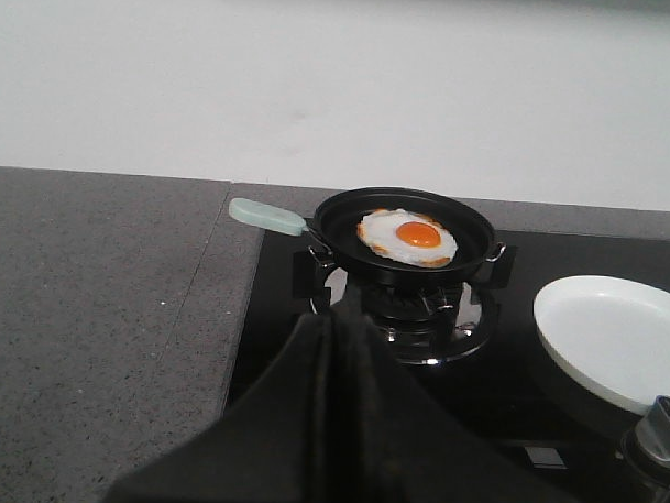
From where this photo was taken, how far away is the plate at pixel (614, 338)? The camera sees the plate at pixel (614, 338) at a depth of 49.6 cm.
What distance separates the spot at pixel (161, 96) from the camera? The depth of the spot at pixel (161, 96) is 68.6 cm.
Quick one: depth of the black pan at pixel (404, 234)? Seen from the camera, the black pan at pixel (404, 234) lies at a depth of 48.6 cm.
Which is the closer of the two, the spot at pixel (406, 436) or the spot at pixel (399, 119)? The spot at pixel (406, 436) and the spot at pixel (399, 119) differ in depth, and the closer of them is the spot at pixel (406, 436).
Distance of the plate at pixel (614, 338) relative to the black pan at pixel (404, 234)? The Euclidean distance from the black pan at pixel (404, 234) to the plate at pixel (614, 338) measures 21.4 cm.
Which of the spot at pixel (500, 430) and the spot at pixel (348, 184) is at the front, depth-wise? Depth-wise, of the spot at pixel (500, 430) and the spot at pixel (348, 184), the nearer is the spot at pixel (500, 430).
